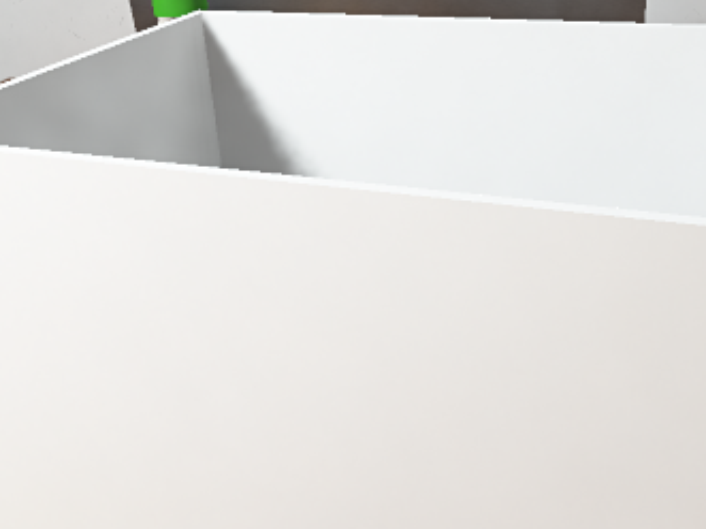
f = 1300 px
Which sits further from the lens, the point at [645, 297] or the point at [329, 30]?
The point at [329, 30] lies farther out.
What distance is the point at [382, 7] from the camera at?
Maybe 31.2 inches.
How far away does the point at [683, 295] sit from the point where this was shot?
About 12.4 inches from the camera.
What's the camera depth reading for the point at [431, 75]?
About 21.7 inches from the camera.
